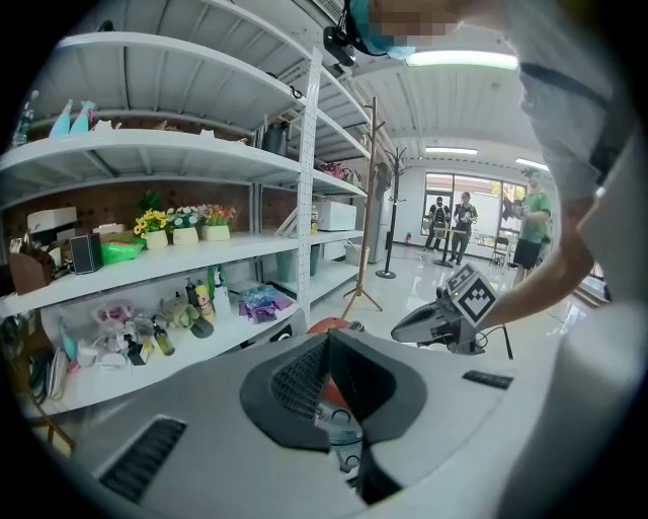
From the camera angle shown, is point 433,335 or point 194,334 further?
point 194,334

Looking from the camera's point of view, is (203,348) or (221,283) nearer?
(203,348)

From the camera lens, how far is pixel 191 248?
0.517m

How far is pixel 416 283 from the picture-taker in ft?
6.170

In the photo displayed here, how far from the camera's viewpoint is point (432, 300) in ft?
4.690

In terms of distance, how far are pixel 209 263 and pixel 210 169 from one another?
0.587m

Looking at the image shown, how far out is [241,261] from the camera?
1225mm

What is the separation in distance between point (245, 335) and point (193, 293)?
0.452m

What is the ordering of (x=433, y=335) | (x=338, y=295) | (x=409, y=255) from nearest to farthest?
1. (x=433, y=335)
2. (x=338, y=295)
3. (x=409, y=255)

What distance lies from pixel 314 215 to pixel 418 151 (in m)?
4.700

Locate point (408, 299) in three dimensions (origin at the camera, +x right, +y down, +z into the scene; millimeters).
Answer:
(824, 422, 1460)

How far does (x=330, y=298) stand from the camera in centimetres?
145.0

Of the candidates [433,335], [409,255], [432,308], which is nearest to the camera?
[433,335]

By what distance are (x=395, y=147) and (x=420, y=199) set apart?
1874 millimetres

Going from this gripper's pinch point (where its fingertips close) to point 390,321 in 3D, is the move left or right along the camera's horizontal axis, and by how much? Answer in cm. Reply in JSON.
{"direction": "right", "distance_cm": 47.3}

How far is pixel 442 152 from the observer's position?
11.083 feet

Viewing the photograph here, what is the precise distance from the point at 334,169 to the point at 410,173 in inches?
180.61

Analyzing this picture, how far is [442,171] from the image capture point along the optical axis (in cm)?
393.1

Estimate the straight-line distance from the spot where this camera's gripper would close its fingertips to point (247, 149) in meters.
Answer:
0.727

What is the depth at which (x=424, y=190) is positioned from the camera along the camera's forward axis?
433.8 centimetres

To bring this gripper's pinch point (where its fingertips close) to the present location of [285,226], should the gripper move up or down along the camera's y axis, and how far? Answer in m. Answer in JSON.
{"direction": "up", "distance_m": 0.266}

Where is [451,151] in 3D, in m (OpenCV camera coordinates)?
(2.822, -2.496, 2.542)

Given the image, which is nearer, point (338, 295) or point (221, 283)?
point (221, 283)

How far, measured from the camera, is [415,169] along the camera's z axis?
427.4 centimetres

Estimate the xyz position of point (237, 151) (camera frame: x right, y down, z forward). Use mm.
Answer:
(-361, -424, 476)

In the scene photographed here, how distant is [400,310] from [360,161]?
287.6cm

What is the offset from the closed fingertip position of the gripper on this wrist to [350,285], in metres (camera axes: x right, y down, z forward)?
(0.244, 0.254, 1.644)
